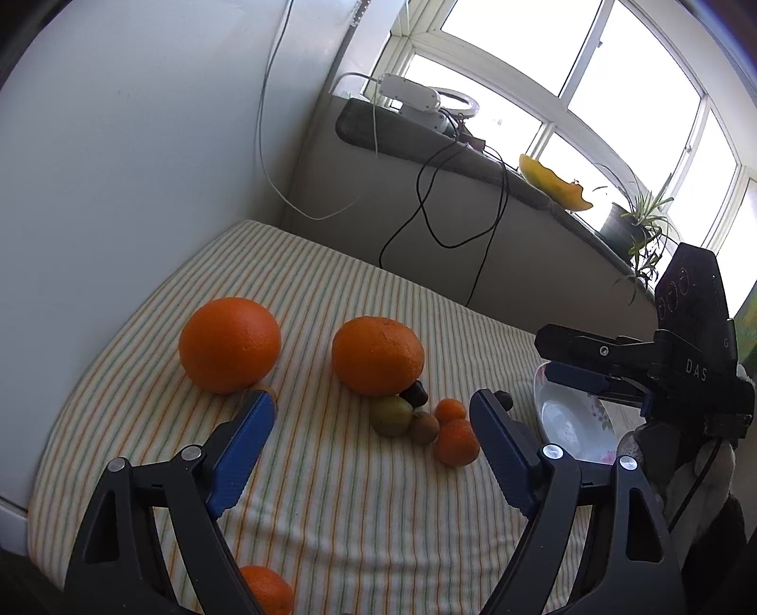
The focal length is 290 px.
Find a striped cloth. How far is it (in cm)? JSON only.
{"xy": [358, 517], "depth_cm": 15.7}
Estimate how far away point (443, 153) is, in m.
0.44
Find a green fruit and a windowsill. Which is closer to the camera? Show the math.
Green fruit: pixel (390, 413), depth ≈ 20.7 cm
Windowsill: pixel (406, 139), depth ≈ 43.6 cm
Depths: 20.7 < 43.6
Answer: green fruit
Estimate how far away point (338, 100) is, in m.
0.41
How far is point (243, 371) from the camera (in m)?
0.17
